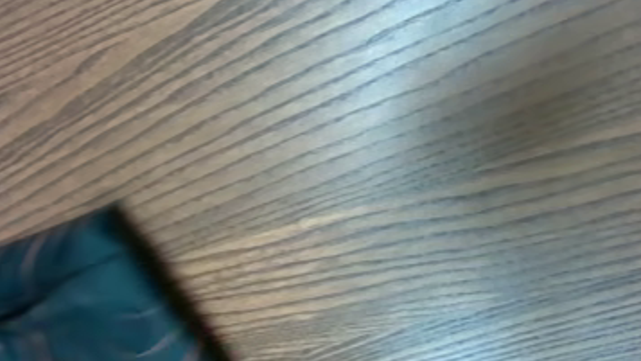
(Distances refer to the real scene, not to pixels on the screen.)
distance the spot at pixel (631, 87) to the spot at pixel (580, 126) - 0.027 meters.
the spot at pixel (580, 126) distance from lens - 0.259 meters.
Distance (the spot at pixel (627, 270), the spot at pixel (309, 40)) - 0.190 meters.
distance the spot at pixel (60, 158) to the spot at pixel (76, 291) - 0.080 meters.
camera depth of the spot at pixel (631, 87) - 0.249 meters.
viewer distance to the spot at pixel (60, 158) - 0.340 meters.
